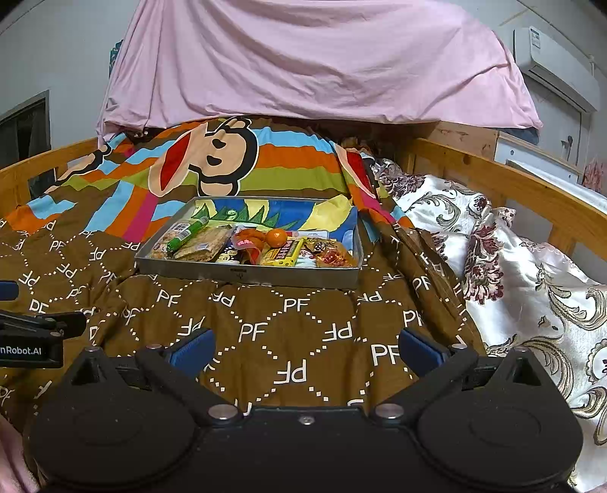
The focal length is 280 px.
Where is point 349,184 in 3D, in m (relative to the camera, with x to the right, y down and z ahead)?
(0.099, -0.179, 0.641)

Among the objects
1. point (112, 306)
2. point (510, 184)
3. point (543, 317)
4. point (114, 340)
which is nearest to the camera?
point (543, 317)

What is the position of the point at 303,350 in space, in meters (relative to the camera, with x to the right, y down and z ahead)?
(-0.004, 0.094, 0.287)

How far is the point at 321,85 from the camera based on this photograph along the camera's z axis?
29.57 inches

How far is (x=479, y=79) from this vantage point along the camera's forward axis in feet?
2.026

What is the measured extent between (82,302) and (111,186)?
375 mm

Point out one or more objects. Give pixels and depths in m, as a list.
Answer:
- small orange (276, 237): 0.447 m
- green tube (186, 235): 0.451 m
- metal tray (243, 273): 0.391 m

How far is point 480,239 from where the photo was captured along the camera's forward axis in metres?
0.334

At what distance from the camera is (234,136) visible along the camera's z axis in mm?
756

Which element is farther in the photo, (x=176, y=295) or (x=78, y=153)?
(x=78, y=153)

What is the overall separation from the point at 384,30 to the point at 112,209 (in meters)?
0.898

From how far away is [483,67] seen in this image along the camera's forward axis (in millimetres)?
605

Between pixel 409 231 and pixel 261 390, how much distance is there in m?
0.344

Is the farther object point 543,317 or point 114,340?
point 114,340

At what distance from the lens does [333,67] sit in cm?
70.7

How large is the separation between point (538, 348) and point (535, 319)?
0.033m

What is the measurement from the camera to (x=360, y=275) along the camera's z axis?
1.341ft

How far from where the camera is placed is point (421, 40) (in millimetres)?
615
